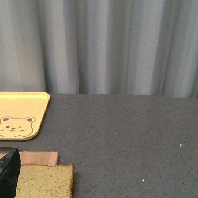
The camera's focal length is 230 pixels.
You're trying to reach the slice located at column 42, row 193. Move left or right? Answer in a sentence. With the gripper as reference, the slice located at column 42, row 193 sits to the left.
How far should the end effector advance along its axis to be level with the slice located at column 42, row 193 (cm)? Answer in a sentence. The along-axis distance from the fingertips to the slice located at column 42, row 193 works out to 18.4 cm.
